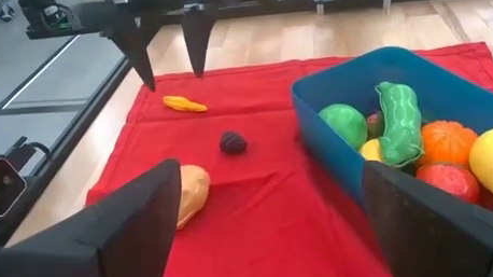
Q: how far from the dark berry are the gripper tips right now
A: 24.4 centimeters.
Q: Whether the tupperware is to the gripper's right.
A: Yes.
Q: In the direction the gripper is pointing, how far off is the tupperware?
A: 14.2 centimeters.
